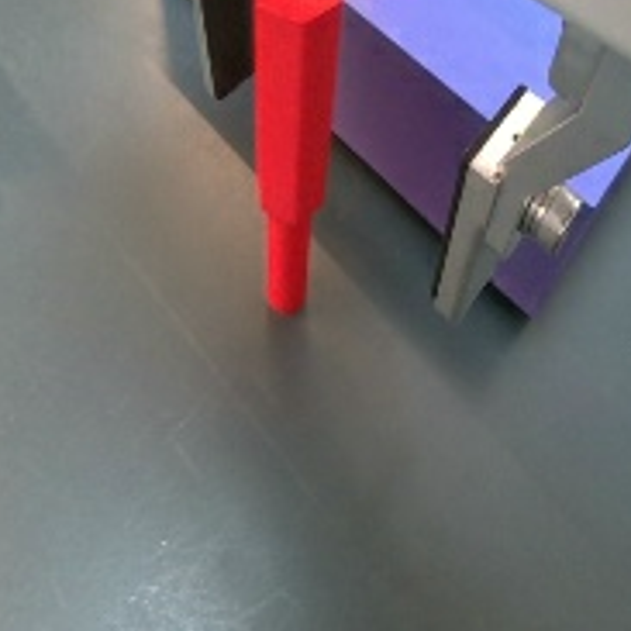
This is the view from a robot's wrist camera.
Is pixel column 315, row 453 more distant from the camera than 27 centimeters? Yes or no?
No
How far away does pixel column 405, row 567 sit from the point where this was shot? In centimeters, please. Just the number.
17.0
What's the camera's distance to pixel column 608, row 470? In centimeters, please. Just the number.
18.7
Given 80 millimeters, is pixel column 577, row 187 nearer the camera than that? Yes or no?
No
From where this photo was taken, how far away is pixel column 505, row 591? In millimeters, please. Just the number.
169
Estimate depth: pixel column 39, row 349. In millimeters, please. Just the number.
189
